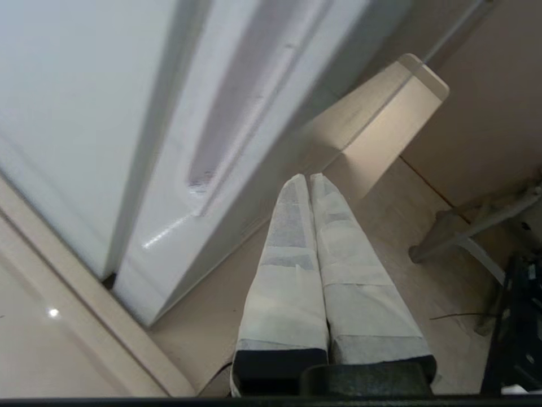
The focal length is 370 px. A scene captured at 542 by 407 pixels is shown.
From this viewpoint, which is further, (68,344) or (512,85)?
(512,85)

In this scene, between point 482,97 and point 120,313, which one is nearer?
point 120,313

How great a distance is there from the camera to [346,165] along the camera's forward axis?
54.8 centimetres

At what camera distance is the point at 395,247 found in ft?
4.51

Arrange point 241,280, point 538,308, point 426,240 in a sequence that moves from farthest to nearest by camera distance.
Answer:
1. point 426,240
2. point 538,308
3. point 241,280

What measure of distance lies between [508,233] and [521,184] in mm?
177

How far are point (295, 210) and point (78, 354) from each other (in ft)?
0.76

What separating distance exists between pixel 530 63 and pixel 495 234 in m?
0.57

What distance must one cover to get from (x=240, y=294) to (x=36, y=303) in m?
0.17

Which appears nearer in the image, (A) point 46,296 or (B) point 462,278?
(A) point 46,296

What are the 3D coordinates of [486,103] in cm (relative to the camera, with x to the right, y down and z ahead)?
(74.7, -34.7, 124.8)

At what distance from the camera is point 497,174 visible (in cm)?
134.5

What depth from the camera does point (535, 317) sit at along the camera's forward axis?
55.4 centimetres

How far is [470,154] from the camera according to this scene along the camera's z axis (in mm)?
1367

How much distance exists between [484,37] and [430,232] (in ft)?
2.34

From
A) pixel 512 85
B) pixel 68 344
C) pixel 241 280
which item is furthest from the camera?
pixel 512 85

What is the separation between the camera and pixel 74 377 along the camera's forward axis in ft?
0.84

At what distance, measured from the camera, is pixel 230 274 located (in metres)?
0.36

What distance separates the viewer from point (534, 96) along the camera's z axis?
1.16 metres

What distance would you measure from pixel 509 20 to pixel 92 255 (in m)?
1.33

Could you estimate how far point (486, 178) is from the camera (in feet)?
4.51

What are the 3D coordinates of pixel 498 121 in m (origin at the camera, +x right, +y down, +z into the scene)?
(0.793, -0.286, 1.255)

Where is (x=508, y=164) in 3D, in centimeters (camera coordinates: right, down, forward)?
(86.1, -14.2, 130.2)
